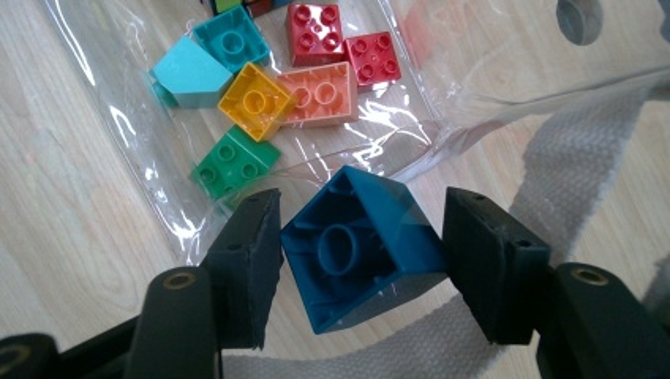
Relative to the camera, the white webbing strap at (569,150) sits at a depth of 7.4 cm.
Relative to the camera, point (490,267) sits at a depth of 7.2 cm.
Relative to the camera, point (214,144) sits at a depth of 21.1 cm.
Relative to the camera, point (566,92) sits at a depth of 28.2 cm.
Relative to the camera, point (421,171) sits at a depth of 24.2 cm.
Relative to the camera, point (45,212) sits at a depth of 18.9 cm.
